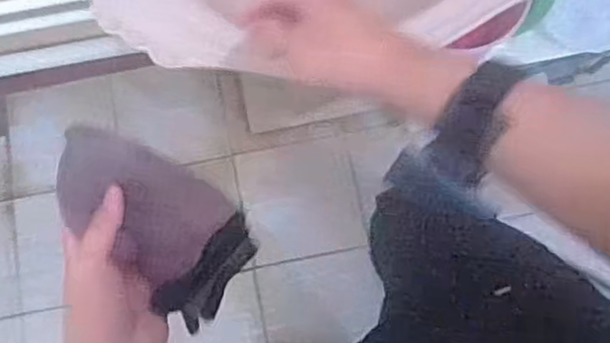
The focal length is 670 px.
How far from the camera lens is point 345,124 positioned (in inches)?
56.97

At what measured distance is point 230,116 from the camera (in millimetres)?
1466

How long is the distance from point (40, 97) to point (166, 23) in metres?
0.719

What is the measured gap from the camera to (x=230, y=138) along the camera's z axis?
1478 mm

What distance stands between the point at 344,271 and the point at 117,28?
32.78 inches

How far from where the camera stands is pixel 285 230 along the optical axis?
146.7 cm

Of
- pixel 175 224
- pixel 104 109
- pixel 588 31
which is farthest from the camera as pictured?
pixel 104 109

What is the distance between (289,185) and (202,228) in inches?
38.69

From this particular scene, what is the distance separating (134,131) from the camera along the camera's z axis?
142.7 centimetres

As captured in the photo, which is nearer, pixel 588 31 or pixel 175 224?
pixel 175 224

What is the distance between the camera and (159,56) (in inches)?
30.49

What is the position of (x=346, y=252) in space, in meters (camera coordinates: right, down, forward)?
(0.083, 0.168, 1.459)

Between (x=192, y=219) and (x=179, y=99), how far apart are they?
0.993m

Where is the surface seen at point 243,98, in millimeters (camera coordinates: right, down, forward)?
(-138, -162, 1453)

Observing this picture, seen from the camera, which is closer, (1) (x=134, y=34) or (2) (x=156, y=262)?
(2) (x=156, y=262)

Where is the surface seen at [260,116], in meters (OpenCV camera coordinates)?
(-0.101, -0.123, 1.464)

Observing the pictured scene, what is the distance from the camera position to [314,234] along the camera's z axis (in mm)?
1470

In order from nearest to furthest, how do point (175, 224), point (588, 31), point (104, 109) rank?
point (175, 224), point (588, 31), point (104, 109)

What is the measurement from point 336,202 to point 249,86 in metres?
0.312

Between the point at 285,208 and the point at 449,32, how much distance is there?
0.748 meters

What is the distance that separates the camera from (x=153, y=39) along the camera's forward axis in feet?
2.586

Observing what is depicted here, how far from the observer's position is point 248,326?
1.334 m

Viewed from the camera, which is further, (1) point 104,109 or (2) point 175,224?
(1) point 104,109
